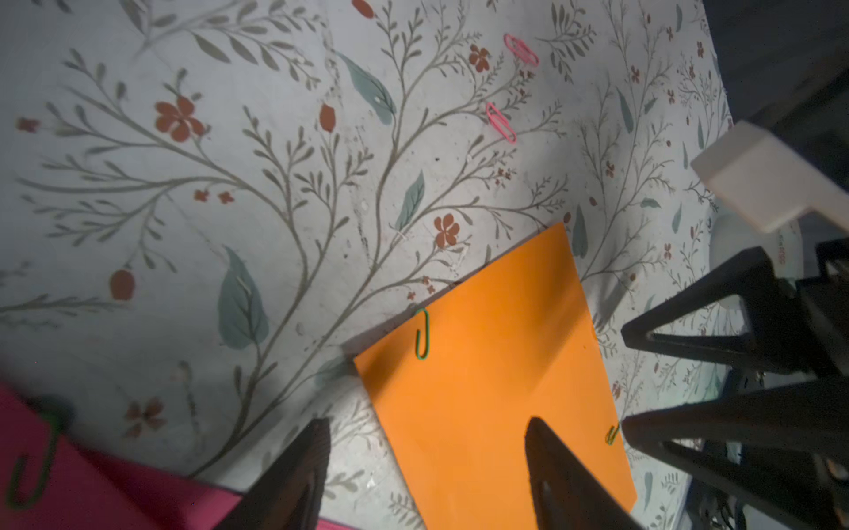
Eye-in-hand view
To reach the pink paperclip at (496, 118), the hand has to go right.
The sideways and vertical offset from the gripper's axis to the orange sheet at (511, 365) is 4.8 centimeters to the right and 3.3 centimeters down.
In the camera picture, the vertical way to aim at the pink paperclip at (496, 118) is up.
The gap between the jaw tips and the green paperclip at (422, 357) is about 4.4 centimeters.
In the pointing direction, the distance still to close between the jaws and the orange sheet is 6.1 centimeters.
